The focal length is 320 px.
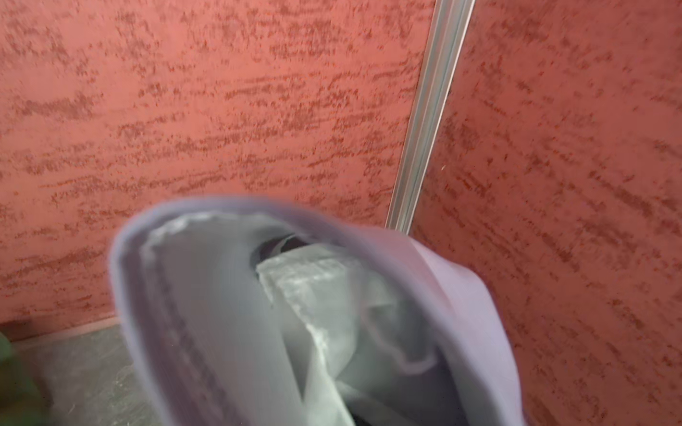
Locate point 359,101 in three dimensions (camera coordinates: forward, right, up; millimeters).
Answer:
(467, 24, 145)

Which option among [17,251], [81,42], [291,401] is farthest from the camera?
[17,251]

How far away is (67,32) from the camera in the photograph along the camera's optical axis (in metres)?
0.282

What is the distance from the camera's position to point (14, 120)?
0.299 m

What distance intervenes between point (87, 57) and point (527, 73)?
452 mm

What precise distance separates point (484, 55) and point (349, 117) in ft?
0.581

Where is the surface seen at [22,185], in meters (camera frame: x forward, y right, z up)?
(0.334, -0.362, 0.030)

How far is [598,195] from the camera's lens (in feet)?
1.091

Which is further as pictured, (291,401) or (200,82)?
(200,82)

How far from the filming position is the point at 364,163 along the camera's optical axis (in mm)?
537

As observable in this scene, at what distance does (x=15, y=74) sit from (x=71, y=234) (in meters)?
0.190

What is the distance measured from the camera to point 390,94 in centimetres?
48.4

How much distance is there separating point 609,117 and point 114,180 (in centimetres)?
52.1

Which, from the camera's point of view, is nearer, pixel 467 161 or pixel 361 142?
pixel 467 161

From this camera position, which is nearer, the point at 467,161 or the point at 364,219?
the point at 467,161

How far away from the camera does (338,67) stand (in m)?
0.424

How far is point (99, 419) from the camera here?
38.0 centimetres

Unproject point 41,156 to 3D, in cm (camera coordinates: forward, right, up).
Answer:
(32.7, -33.0, 5.8)

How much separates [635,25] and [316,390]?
0.359m

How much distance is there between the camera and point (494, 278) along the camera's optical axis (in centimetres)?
46.5

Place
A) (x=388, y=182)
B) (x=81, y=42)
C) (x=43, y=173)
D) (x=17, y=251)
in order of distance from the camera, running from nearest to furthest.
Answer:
1. (x=81, y=42)
2. (x=43, y=173)
3. (x=17, y=251)
4. (x=388, y=182)

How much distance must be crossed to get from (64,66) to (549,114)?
0.488m

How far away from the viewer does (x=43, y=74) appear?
0.290 metres
